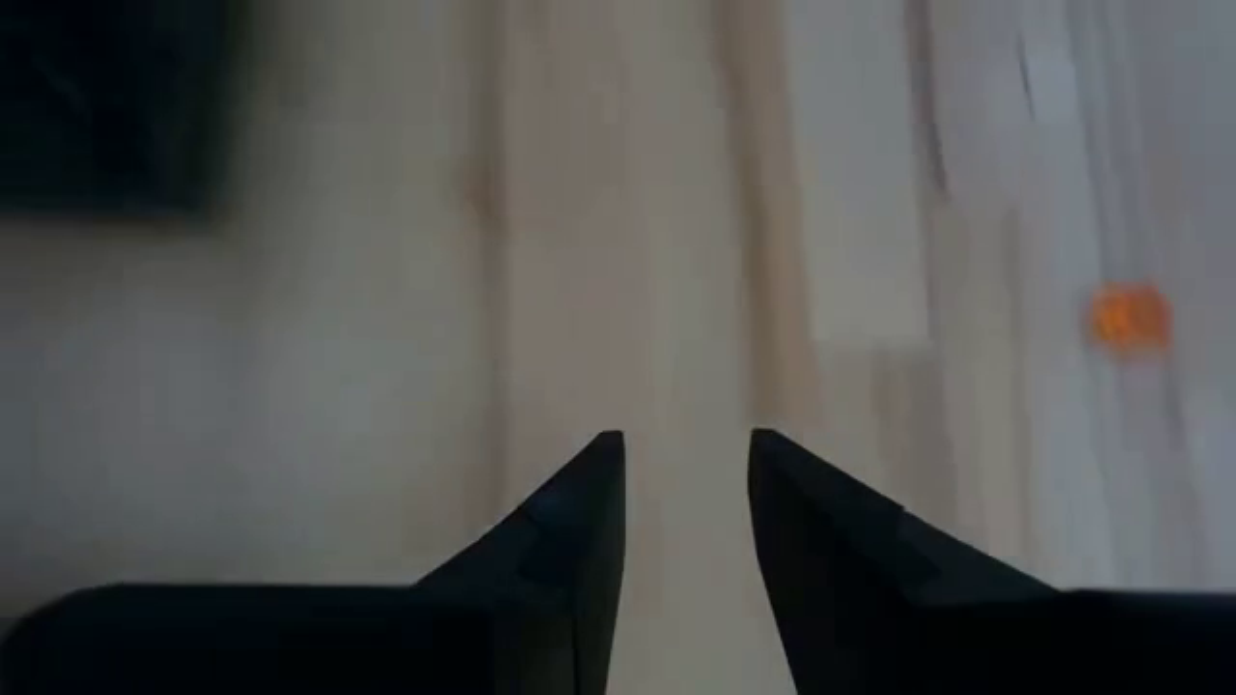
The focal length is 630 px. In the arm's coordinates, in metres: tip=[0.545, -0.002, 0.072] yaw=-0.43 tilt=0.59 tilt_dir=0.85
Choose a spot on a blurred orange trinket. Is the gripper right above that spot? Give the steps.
Blurred orange trinket: at (1126, 317)
Going straight down, the gripper lands at: (615, 466)
Gap right in the picture ≈ 0.184 m
Gap up in the picture ≈ 0.052 m
Picture right, in the arm's axes = (cos(yaw), sin(yaw)) = (cos(-0.43), sin(-0.43)) = (0.909, -0.417)
Picture up, in the arm's axes = (-sin(yaw), cos(yaw)) = (0.417, 0.909)
Move = gap right * picture right + gap up * picture up = 0.184 * (0.909, -0.417) + 0.052 * (0.417, 0.909) = (0.189, -0.029) m
Target = tip + move = (0.545, -0.002) + (0.189, -0.029) = (0.734, -0.031) m
Distance to move = sqrt(0.189^2 + (-0.029)^2) = 0.191 m
Lined up (within 0.02 m)? 0.191 >= 0.02, so no
